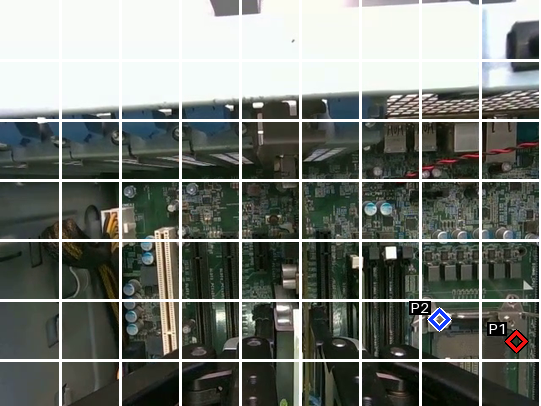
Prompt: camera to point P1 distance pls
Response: 21.8 cm

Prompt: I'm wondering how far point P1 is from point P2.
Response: 5.6 cm

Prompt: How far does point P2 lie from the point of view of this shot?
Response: 21.5 cm

